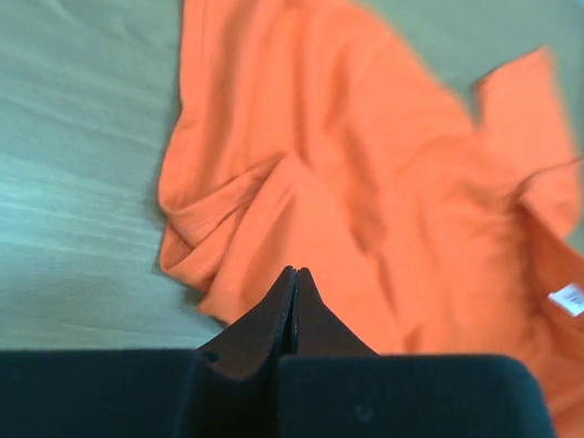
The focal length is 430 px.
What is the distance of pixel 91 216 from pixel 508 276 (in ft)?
1.234

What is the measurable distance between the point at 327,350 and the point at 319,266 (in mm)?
210

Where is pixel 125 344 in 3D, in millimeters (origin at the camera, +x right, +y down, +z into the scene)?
(-90, 68, 236)

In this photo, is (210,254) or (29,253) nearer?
(29,253)

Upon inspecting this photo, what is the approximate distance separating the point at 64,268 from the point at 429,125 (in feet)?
0.989

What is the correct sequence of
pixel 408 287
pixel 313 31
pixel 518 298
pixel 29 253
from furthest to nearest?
pixel 518 298 → pixel 408 287 → pixel 313 31 → pixel 29 253

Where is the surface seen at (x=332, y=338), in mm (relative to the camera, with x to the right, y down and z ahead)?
(8, 24, 85)

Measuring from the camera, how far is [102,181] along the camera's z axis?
23.8 cm

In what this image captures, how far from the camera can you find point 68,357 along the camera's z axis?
35 mm

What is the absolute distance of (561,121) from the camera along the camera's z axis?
500 mm

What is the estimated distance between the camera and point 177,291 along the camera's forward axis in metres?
0.253

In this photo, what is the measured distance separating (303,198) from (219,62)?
0.101 m

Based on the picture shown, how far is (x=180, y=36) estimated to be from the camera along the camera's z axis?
0.267 meters

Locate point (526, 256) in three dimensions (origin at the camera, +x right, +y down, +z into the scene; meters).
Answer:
(0.237, 0.038, 0.419)

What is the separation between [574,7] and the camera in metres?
0.546

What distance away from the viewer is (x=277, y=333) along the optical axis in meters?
0.089

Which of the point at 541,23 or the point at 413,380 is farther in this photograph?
the point at 541,23

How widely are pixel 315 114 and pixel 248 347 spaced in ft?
0.812

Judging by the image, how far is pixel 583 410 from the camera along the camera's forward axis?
0.367m

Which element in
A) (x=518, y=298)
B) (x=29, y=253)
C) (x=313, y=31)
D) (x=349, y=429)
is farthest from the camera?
(x=518, y=298)

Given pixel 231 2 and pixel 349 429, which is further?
pixel 231 2

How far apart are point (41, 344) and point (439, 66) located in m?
0.374

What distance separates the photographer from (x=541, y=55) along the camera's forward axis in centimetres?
48.3
